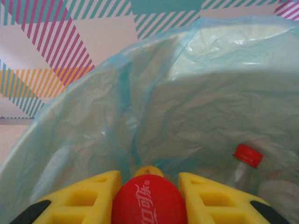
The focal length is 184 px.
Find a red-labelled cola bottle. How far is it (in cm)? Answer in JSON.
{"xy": [148, 201], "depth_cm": 7.0}
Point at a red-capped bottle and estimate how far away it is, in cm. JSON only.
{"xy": [246, 162], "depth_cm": 22.3}
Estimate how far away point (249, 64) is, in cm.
13.1
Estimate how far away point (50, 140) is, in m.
0.106
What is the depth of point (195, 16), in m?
0.235
